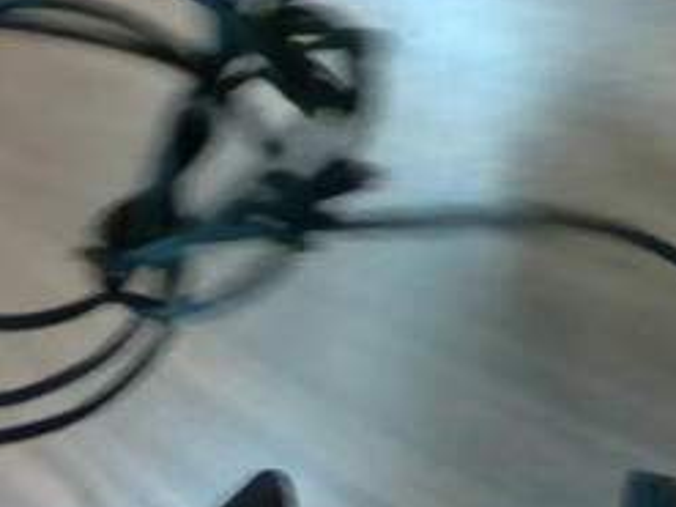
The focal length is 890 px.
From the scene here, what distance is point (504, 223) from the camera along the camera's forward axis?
394mm

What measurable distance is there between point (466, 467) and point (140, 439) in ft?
0.70

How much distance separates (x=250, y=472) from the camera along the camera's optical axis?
0.48m

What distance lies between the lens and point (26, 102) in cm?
62.2

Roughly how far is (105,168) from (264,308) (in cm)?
15.7

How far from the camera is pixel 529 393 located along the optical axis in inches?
15.11

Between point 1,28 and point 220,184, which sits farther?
point 1,28

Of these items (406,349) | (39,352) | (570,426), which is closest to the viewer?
(570,426)

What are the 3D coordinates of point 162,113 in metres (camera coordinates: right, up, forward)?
(-0.101, 0.083, 0.538)

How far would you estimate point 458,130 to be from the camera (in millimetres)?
411

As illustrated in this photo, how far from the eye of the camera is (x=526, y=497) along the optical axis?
383mm

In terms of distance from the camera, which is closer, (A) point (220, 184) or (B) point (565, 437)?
(B) point (565, 437)

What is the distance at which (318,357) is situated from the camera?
457 mm

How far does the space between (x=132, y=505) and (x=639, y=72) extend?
0.37 m

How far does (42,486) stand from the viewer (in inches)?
23.12

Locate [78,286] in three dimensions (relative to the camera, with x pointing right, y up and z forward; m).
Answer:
(-0.156, -0.019, 0.576)

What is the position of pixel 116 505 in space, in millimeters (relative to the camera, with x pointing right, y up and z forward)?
(-124, -143, 544)

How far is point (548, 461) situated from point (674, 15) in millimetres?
196

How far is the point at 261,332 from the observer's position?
1.579 ft

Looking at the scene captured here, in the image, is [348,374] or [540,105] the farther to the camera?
[348,374]

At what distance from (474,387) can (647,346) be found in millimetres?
83

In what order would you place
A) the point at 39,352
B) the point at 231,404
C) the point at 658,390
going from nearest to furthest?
the point at 658,390, the point at 231,404, the point at 39,352

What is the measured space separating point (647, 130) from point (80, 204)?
364 mm
